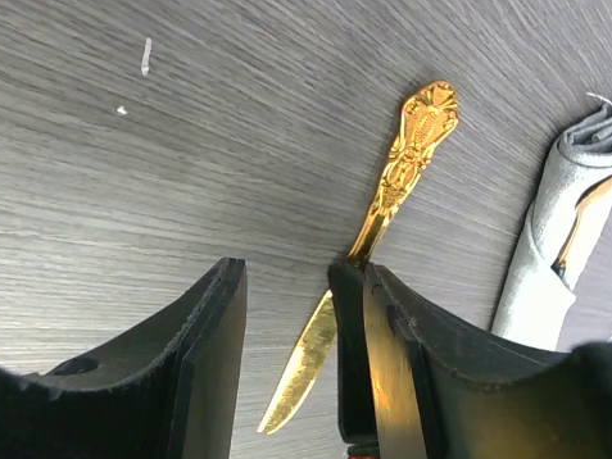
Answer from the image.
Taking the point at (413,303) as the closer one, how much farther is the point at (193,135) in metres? 0.062 m
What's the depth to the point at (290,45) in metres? 0.167 m
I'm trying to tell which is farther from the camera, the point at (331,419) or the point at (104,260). the point at (331,419)
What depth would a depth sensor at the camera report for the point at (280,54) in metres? 0.168 m
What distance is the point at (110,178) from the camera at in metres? 0.160 m
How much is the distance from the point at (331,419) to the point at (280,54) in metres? 0.277 m
